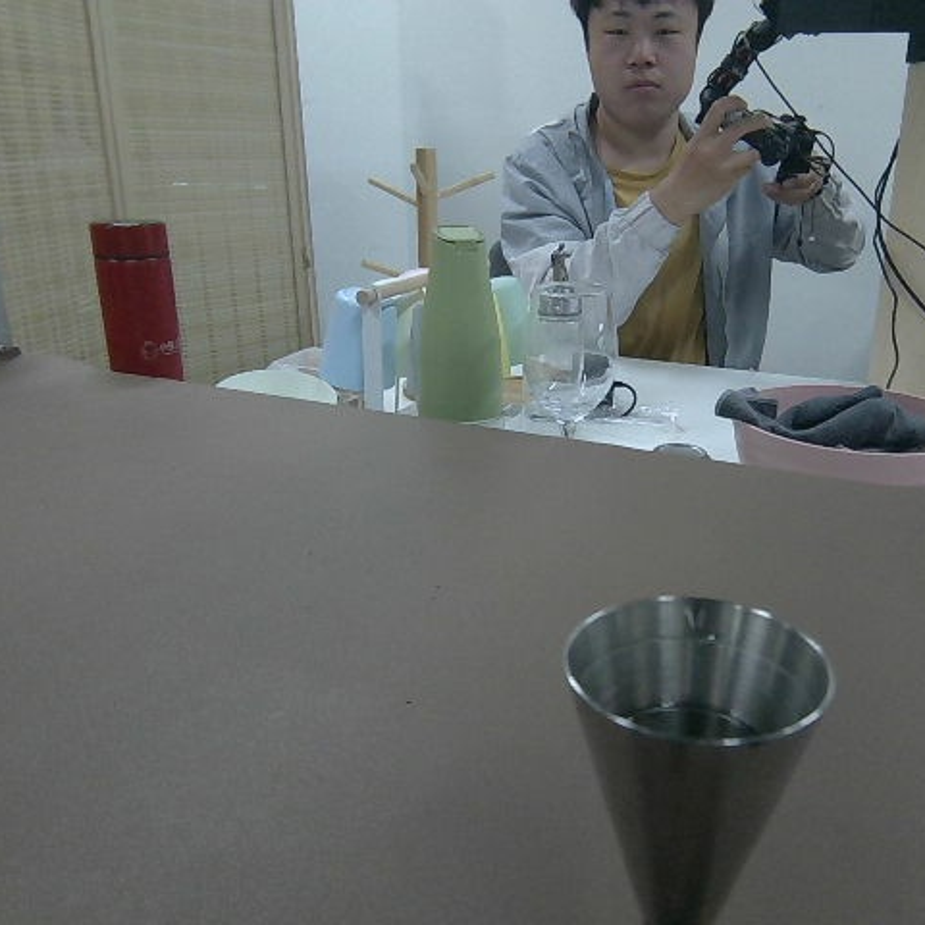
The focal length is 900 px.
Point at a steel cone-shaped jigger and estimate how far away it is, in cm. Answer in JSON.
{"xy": [702, 694], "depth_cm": 18.0}
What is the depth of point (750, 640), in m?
0.176
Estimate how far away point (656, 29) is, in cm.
113.8
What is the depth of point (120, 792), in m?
0.289
